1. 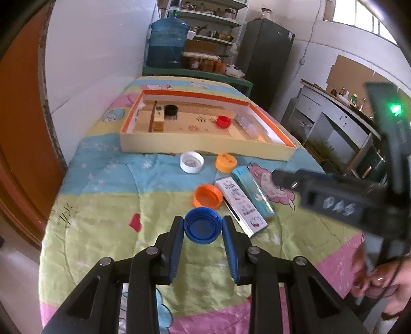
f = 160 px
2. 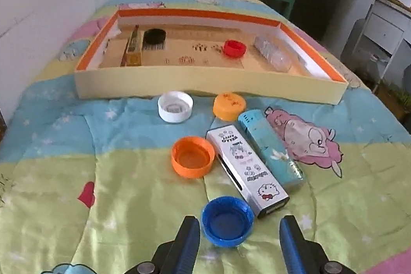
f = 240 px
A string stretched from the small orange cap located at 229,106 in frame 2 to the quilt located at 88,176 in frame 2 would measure 13.0 centimetres.
